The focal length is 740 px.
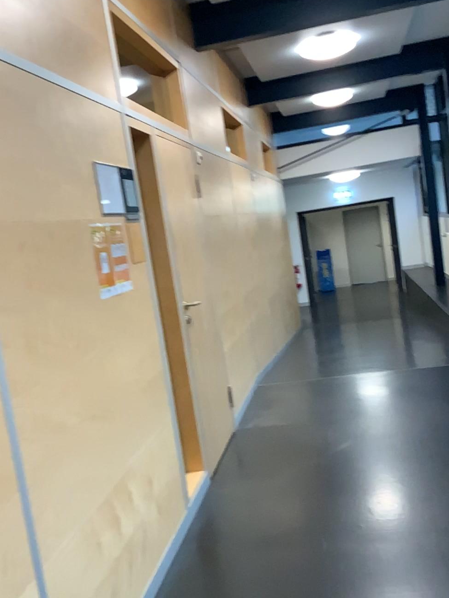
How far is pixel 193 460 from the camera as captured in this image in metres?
4.28

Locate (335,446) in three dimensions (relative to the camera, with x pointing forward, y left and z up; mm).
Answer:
(4461, -675, -901)

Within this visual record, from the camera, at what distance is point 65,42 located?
2.92 m

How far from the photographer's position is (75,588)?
7.60 ft

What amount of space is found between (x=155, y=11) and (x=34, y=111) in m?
2.41

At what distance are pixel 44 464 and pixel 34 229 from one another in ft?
2.48

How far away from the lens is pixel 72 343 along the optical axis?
259 centimetres

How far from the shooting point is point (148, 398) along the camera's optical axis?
11.4 feet

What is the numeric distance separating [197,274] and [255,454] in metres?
1.22

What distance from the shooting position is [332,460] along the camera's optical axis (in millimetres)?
4229

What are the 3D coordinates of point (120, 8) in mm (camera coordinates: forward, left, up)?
(3917, 547, 1536)

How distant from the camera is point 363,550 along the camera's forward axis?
3.06 m

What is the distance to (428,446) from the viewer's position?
418cm

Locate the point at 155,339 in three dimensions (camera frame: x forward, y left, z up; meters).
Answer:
(3.75, 0.35, -0.21)

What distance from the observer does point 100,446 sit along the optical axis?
271cm
